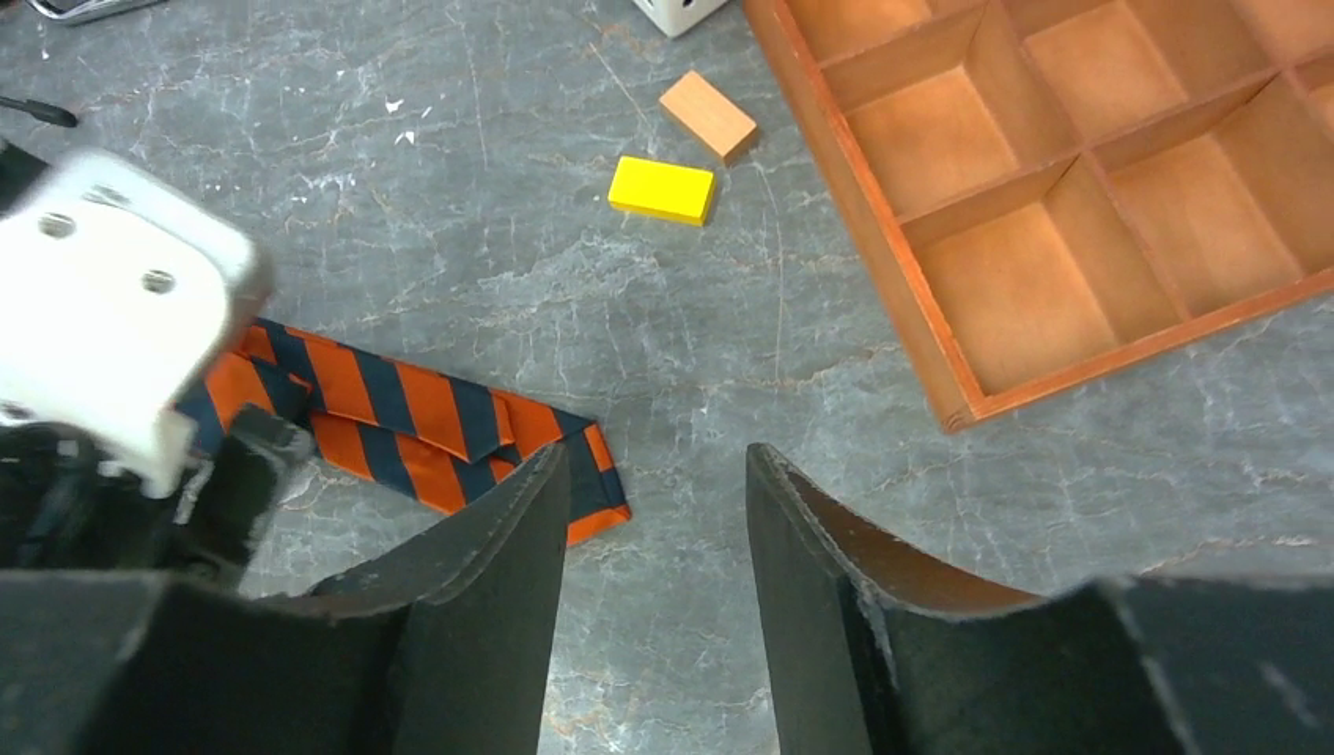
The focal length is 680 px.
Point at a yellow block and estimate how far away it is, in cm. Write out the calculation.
Position in the image: (659, 189)
Opposite edges: (614, 179), (711, 200)
Size in the image = sqrt((711 - 614)**2 + (200 - 179)**2) = 99 px
Actual size ~ 5.2 cm
Depth = focal length * actual size / size in the image = 680 * 5.2 / 99 = 35.7 cm
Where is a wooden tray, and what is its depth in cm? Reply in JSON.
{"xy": [1072, 148], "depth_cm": 28.0}
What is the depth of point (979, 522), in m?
0.30
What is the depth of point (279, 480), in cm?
19.3
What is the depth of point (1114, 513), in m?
0.29
